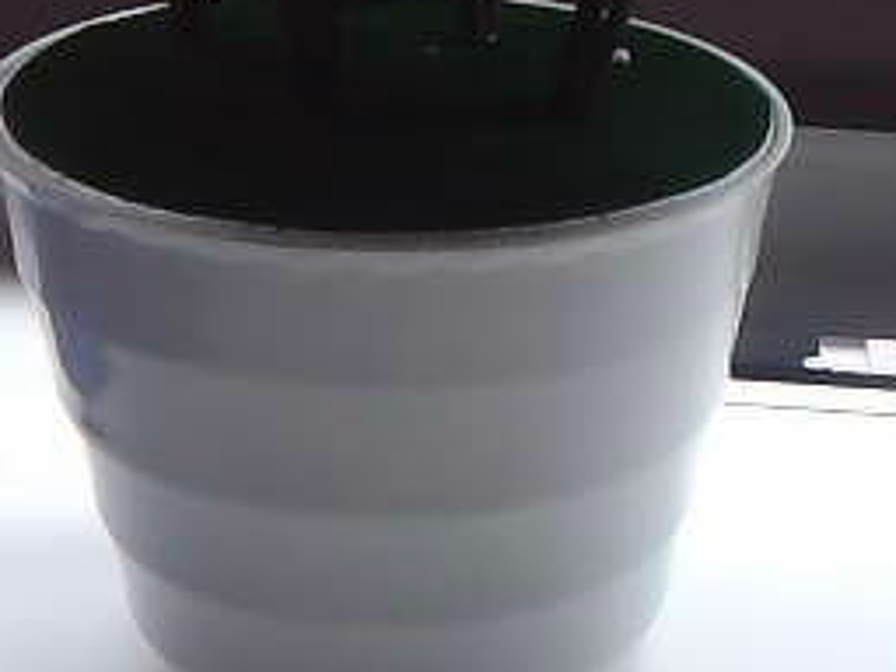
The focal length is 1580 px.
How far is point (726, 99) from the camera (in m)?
0.340
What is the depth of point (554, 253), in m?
0.267
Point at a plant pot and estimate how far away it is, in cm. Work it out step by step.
Position in the image: (390, 456)
Endpoints: (66, 393), (716, 406)
Size in pixels = √((716 - 66)² + (406 - 393)²) = 650 px
True size ≈ 12.6 cm
Distance = focal length · true size / size in pixels = 1580 · 12.6 / 650 = 30.6 cm
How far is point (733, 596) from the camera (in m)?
0.401
